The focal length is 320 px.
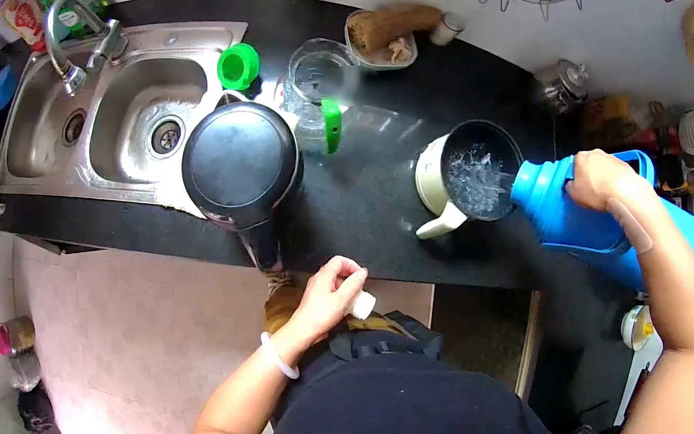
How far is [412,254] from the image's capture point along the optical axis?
0.606 m

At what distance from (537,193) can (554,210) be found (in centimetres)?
3.7

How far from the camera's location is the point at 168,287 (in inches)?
47.88

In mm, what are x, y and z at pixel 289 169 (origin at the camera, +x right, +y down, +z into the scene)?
(-61, -50, 328)

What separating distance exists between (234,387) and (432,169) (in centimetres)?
44.1

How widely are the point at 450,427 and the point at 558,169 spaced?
37.7cm

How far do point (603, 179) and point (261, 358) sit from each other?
1.443ft

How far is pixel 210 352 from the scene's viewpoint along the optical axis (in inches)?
46.44

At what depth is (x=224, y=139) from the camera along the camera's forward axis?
31.0cm

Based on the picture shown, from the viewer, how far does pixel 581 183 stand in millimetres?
278

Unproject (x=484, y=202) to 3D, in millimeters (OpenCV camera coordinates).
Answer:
(250, -30, 549)

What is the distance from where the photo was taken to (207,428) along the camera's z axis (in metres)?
0.272

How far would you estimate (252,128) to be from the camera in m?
0.316

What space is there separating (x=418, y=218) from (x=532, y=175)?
246 mm

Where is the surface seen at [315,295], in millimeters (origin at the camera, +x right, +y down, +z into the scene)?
(-41, 96, 388)

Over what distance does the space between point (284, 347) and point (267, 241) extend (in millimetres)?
135

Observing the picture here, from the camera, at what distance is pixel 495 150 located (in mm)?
555

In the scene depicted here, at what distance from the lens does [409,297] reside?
4.434 ft
